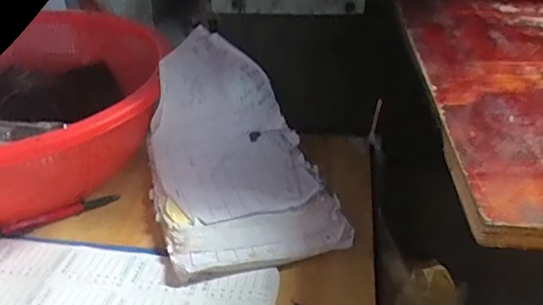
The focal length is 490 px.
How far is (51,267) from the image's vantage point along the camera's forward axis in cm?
48.5

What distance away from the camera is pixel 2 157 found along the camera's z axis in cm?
43.9

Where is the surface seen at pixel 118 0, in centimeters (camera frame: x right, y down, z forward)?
(-77.3, -76.6, 247.5)

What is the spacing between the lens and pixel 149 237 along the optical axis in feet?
1.766

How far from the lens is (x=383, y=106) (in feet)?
2.200

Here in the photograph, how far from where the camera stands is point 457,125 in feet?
0.979

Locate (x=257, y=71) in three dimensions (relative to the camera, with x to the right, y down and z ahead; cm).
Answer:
(-1.8, -10.8, 65.6)

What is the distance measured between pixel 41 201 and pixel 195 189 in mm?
165

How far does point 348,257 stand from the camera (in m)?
0.504

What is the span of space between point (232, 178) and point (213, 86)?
0.114 meters

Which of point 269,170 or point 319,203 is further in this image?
point 269,170

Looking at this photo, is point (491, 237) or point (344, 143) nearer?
point (491, 237)

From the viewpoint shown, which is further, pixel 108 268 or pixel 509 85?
pixel 108 268

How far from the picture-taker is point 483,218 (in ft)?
0.744

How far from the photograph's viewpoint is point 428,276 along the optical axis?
31.94 inches

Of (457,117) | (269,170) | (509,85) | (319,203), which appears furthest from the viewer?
(269,170)

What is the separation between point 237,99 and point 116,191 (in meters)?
0.188

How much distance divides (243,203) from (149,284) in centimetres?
14.3

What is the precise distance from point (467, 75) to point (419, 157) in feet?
1.118

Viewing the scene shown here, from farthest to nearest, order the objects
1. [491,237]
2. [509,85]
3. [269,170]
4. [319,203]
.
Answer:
[269,170] → [319,203] → [509,85] → [491,237]

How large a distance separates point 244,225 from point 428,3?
1.159ft

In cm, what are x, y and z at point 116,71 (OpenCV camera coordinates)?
(-29.3, -15.2, 93.0)

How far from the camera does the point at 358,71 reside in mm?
641
